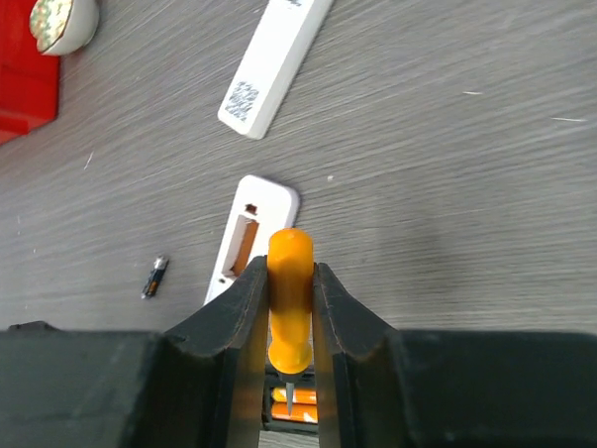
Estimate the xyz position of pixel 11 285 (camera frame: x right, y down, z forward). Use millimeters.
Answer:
(-388, 84, 518)

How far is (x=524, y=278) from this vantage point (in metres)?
0.189

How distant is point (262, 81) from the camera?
0.263 m

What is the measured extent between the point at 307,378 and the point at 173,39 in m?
0.313

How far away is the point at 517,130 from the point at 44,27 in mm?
486

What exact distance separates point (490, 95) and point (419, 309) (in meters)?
0.121

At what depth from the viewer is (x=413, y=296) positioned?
0.718 ft

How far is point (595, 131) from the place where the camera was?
0.176 m

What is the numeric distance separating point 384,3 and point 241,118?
0.386 feet

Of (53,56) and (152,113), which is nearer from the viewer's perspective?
(152,113)

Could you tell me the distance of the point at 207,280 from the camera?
1.020ft

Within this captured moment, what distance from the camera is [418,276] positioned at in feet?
0.715

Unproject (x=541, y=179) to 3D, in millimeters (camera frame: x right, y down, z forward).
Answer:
(118, -21, 187)

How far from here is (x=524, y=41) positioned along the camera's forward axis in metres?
0.195

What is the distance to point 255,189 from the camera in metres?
0.262

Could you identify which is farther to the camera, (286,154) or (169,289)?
(169,289)

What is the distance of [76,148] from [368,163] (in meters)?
0.364

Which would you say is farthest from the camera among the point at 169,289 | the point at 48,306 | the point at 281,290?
the point at 48,306

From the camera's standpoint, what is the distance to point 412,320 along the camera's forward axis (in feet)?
0.717

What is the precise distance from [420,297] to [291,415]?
0.109 meters

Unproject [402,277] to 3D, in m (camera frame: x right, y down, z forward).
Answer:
(0.060, 0.030, 0.223)

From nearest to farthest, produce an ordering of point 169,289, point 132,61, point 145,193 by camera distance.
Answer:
point 169,289 → point 145,193 → point 132,61

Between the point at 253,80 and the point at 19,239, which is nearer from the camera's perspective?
the point at 253,80
